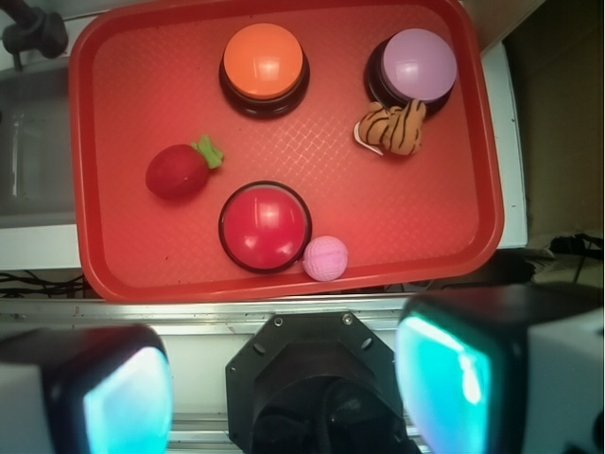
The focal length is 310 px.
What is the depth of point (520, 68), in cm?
30.8
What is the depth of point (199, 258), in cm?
29.5
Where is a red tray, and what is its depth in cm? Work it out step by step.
Pixel: (419, 218)
Endpoints: (73, 158), (492, 133)
Size in pixels = √((492 − 73)² + (158 − 133)²) = 420 px
True size ≈ 40.9 cm
Depth = focal length × true size / size in pixels = 310 × 40.9 / 420 = 30.2 cm
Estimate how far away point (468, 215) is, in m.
0.30
